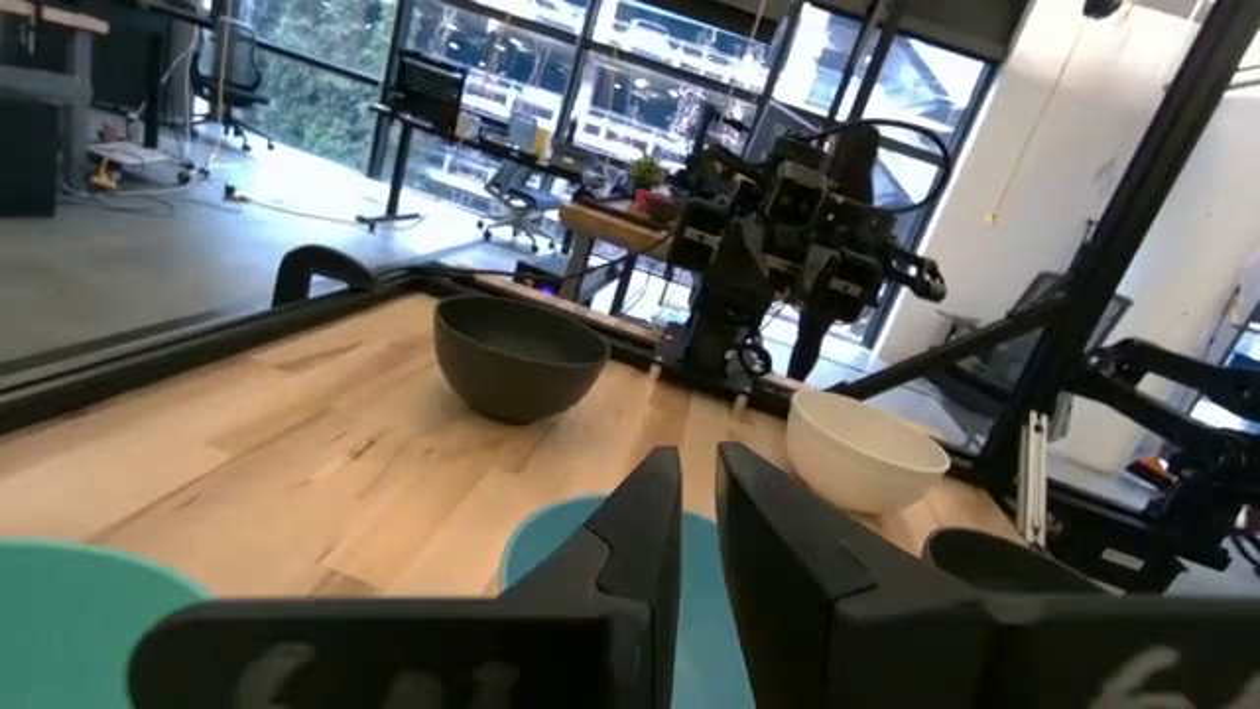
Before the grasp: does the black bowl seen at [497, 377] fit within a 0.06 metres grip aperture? No.
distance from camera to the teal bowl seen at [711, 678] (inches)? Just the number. 12.5
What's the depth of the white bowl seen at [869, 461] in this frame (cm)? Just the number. 52.3
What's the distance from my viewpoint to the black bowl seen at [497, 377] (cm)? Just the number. 48.7
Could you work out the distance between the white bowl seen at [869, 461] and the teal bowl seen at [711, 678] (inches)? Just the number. 10.6
